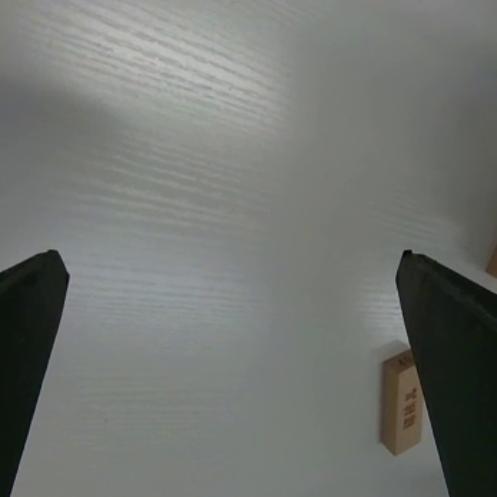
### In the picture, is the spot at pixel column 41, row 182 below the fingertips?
no

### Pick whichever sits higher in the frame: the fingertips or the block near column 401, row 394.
the fingertips

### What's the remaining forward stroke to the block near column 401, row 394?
2.2 inches

